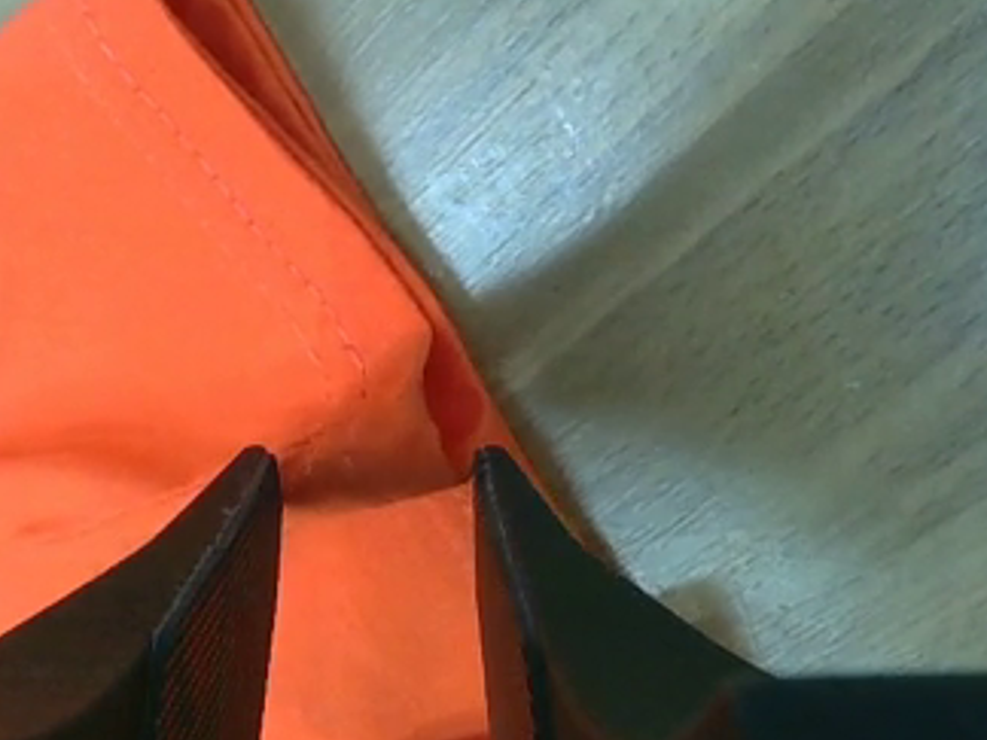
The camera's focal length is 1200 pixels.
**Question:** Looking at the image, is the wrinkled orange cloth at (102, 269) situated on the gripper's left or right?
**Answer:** Left

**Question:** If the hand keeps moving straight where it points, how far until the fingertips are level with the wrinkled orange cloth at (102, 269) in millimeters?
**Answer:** ~40 millimeters

